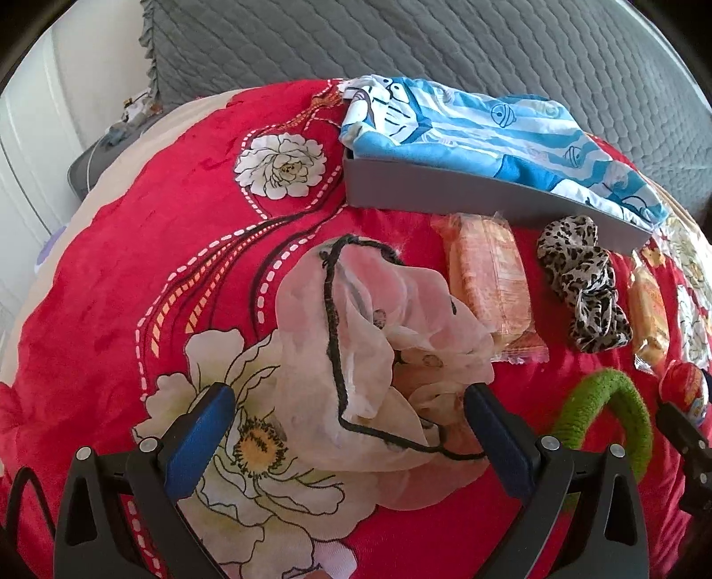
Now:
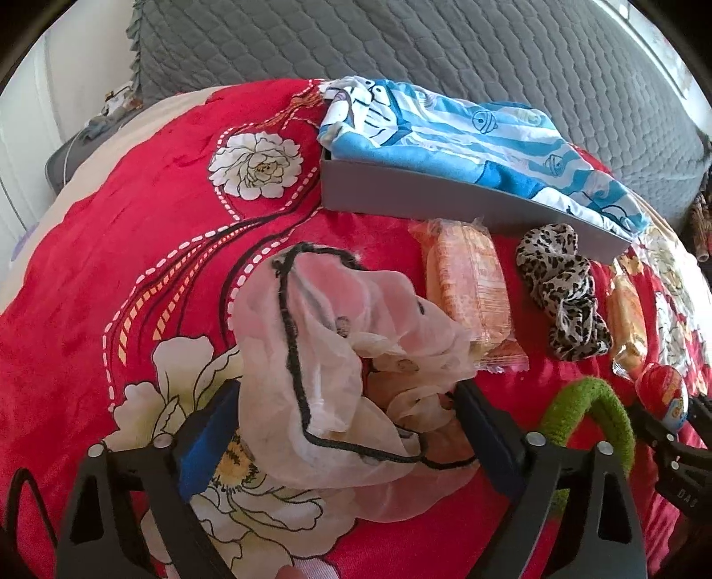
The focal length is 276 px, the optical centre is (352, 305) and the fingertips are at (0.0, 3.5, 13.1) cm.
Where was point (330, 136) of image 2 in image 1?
[351, 136]
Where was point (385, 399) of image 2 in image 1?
[407, 391]
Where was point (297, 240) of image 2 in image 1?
[327, 236]
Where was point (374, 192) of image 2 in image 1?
[396, 188]
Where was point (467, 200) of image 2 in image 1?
[487, 194]
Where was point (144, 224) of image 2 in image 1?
[173, 225]
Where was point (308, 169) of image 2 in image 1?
[331, 168]
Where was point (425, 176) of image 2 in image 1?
[445, 171]
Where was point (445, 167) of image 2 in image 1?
[464, 162]
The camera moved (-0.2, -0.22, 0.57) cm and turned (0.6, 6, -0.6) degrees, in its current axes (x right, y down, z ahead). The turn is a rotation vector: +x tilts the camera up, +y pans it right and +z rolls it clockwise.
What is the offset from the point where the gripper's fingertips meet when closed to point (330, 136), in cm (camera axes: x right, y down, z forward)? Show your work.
In image 1: (351, 136)
Lens distortion: too large to triangulate
Depth ≈ 14.4 cm
Right of the camera ≈ -1.3 cm
Down from the camera ≈ -10.2 cm
From the fingertips = (right, down, depth) − fingertips = (-1.3, -10.2, 14.4) − (0.0, 3.5, 13.1) = (-1.3, -13.7, 1.3) cm
Would closing now pinch that exact spot? no
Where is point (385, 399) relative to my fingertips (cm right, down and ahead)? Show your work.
In image 1: (407, 391)
Lens distortion: small
Without the rotation = (407, 391) rotated by (-0.6, -6, 0.6) degrees = (377, 393)
Parallax in x = 377 − 385 = -8 px, too small to triangulate
Depth ≈ 9.5 cm
Right of the camera ≈ 1.2 cm
Down from the camera ≈ 3.4 cm
From the fingertips = (right, down, depth) − fingertips = (1.2, 3.4, 9.5) − (0.0, 3.5, 13.1) = (1.2, -0.1, -3.6) cm
Would closing now pinch that exact spot? maybe
